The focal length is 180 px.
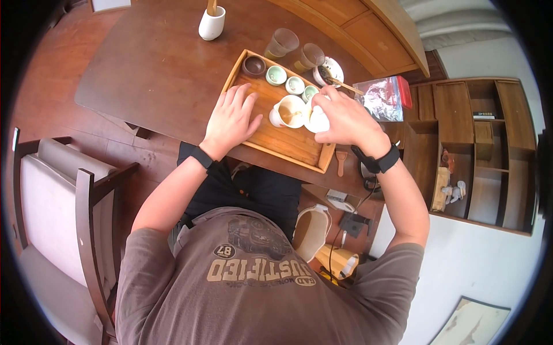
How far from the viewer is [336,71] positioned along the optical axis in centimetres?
51.3

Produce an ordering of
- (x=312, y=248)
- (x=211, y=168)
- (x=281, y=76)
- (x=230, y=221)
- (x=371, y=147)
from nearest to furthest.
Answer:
(x=371, y=147)
(x=230, y=221)
(x=281, y=76)
(x=211, y=168)
(x=312, y=248)

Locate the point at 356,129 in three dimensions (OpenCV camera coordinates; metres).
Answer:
(0.131, -0.075, 0.273)

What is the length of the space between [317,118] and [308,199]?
1114 mm

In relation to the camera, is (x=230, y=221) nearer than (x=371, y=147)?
No

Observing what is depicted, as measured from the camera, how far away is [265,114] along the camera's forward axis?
18.22 inches

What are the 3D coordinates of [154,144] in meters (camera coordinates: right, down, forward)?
(-0.742, -0.176, 0.859)

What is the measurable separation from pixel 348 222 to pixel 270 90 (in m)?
1.496

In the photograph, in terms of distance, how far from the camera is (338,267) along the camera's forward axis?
4.026ft

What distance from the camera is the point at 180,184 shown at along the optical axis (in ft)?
0.993

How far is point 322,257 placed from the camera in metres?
1.372

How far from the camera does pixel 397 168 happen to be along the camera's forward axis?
0.820ft

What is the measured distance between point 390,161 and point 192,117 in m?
0.437

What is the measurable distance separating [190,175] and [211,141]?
0.085m

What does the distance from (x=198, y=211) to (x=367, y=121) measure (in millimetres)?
476

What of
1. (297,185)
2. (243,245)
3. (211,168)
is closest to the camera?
(243,245)

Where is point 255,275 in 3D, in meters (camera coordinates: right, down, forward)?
(-0.037, 0.161, 0.247)

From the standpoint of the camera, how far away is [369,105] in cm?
59.1

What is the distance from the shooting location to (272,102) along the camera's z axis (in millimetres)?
461

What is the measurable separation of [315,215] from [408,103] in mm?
896

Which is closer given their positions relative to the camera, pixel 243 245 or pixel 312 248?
pixel 243 245

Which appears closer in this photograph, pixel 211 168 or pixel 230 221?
pixel 230 221

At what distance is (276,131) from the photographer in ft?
1.595
